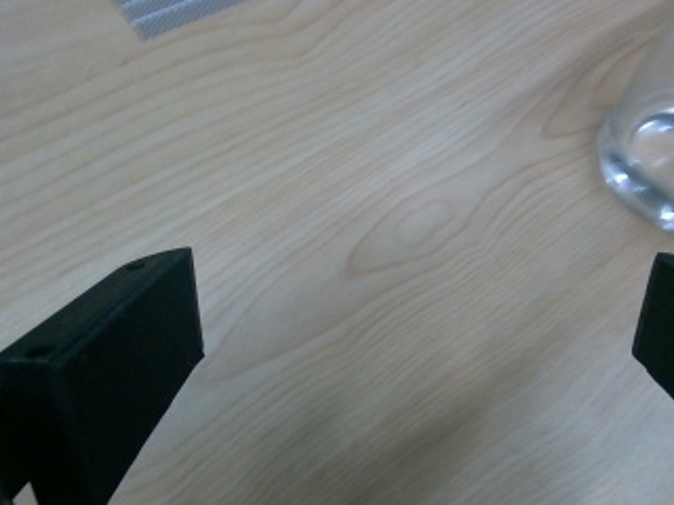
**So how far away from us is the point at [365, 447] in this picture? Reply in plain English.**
Measured from the camera, the point at [365, 447] is 0.128 metres away.

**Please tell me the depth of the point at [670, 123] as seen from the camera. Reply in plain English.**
The distance from the camera to the point at [670, 123] is 0.174 metres.

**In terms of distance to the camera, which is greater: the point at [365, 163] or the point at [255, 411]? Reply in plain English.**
Between the point at [365, 163] and the point at [255, 411], the more distant from the lens is the point at [365, 163].

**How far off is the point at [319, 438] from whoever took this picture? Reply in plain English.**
The picture puts the point at [319, 438] at a depth of 0.129 metres.

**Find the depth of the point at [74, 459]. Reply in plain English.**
From the lens, the point at [74, 459] is about 0.061 metres away.

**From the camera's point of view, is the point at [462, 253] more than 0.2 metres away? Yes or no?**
No

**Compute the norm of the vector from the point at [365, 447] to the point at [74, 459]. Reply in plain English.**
The actual distance between the point at [365, 447] and the point at [74, 459] is close to 0.084 metres.

